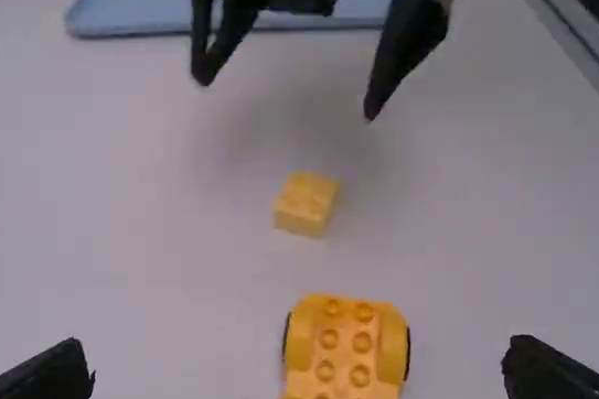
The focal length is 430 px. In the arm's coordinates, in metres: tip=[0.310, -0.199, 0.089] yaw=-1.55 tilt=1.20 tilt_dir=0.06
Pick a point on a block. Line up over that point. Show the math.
Block: at (306, 204)
Where the gripper would land: below the image
Offset right in the image ~ -0.006 m
Offset up in the image ~ 0.144 m
Image right, in the arm's axes = (cos(yaw), sin(yaw)) = (cos(-1.55), sin(-1.55)) = (0.021, -1.000)
Image up, in the arm's axes = (-sin(yaw), cos(yaw)) = (1.000, 0.021)
Move = offset right * image right + offset up * image up = -0.006 * (0.021, -1.000) + 0.144 * (1.000, 0.021) = (0.144, 0.009) m
Goal = tip + move = (0.310, -0.199) + (0.144, 0.009) = (0.454, -0.190) m
Length of the move = sqrt(0.144**2 + 0.009**2) = 0.144 m
Lined up to begin with (within 0.02 m)? 0.144 >= 0.02, so no
